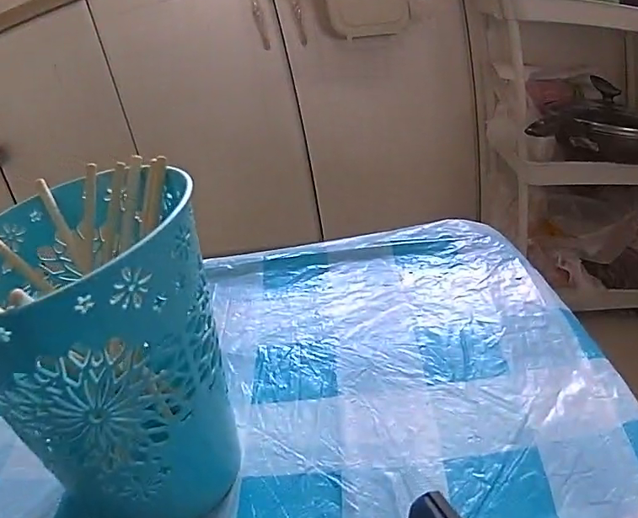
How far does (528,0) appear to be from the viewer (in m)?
0.678

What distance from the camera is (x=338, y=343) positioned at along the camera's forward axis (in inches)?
13.79

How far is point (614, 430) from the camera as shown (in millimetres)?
248

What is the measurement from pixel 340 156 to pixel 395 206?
0.169 m

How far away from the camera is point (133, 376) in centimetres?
17.9

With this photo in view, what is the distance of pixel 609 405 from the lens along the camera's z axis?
0.867 feet

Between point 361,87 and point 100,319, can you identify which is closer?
point 100,319

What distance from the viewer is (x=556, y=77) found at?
35.91 inches

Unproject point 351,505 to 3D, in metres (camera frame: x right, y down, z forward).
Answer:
(0.021, 0.121, 0.239)

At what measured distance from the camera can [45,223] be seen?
0.805ft

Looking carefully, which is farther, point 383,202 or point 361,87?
point 383,202

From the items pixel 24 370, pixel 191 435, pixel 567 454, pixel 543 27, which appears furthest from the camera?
pixel 543 27

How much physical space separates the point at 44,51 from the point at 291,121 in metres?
0.557

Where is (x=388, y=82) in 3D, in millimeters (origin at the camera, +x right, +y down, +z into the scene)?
(151, -355, 1002)

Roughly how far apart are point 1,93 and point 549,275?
1.222m

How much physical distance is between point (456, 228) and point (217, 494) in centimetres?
31.2

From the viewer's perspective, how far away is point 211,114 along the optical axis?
1049mm

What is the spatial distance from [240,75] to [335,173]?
285 millimetres

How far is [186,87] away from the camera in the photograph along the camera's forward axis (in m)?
1.019

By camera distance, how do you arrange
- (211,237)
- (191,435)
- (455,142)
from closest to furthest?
(191,435), (455,142), (211,237)

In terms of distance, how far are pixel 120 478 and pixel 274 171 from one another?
3.138ft

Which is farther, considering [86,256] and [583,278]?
[583,278]

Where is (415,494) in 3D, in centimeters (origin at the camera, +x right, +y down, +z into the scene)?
(5.3, 11.5, 24.1)
